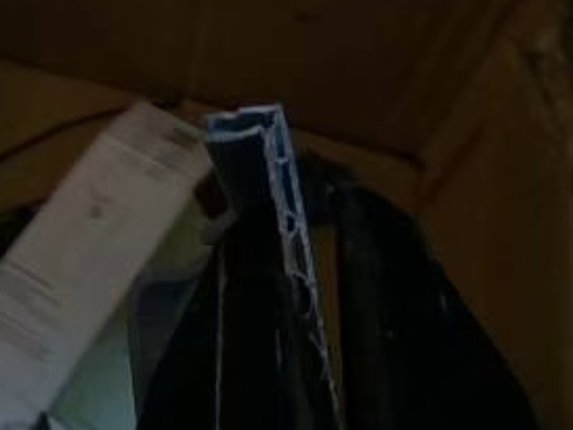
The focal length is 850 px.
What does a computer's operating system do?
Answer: It manages the computer's hardware and lets other programs run on it.
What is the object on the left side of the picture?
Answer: It is a long, pale box or packet with faint printing on it.
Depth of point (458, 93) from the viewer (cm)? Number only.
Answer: 38.1
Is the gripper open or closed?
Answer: I can't tell for sure, because the dark shapes at the bottom are too dim to make out clearly as gripper fingers.
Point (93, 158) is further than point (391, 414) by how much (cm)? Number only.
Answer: 30.2
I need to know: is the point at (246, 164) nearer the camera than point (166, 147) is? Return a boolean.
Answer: True
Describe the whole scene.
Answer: This is a dim, blurry view of what looks like the inside of a brown cardboard box. Several items are packed close together, including dark shapes and something with a pale, jagged edge. The poor light makes many of the details hard to see.
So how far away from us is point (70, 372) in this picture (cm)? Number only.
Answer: 34.1
